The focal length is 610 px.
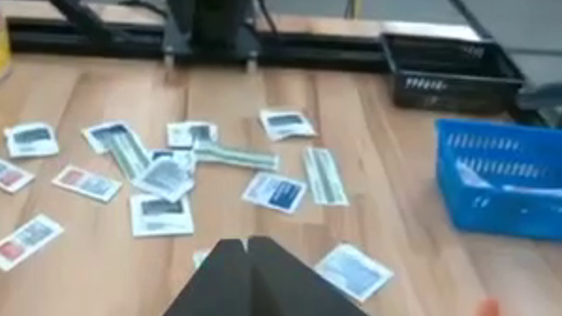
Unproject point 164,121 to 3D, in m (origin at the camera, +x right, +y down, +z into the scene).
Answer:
(-0.130, -0.041, 0.663)

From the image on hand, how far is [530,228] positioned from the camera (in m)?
0.569

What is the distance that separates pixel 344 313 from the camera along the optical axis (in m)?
0.077

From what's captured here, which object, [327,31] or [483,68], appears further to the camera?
[327,31]

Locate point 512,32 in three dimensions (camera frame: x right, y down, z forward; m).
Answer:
(1.158, -0.638, 3.303)

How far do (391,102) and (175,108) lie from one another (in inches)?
10.33

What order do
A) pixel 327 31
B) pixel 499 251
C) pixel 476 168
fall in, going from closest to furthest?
pixel 499 251 < pixel 476 168 < pixel 327 31

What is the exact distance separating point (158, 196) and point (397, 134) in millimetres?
289

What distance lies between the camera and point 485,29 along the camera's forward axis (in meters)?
3.314

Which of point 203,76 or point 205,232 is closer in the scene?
point 205,232

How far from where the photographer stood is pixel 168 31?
80.5 centimetres

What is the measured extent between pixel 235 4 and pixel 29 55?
402mm

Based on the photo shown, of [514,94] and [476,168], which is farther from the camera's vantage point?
[514,94]

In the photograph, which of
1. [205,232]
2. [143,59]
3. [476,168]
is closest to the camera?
[205,232]

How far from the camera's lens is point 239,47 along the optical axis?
0.787 meters

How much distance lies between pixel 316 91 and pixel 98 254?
14.77 inches

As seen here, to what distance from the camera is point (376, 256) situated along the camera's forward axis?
0.531 metres

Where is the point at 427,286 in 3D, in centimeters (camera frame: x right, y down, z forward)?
(11.5, 10.3, 51.1)

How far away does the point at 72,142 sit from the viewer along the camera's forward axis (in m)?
0.607

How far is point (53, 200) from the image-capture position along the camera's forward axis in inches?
20.93

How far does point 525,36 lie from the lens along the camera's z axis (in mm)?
3273

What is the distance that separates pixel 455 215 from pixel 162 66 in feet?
1.314

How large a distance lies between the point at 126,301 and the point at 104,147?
0.682ft
